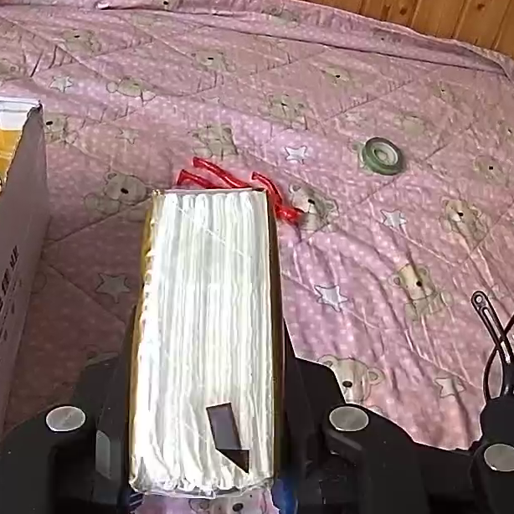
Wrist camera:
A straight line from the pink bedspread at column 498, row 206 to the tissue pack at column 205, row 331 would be 56.7 centimetres long.
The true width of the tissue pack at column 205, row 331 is 2.4 centimetres.
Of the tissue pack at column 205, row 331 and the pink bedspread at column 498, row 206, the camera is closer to the tissue pack.
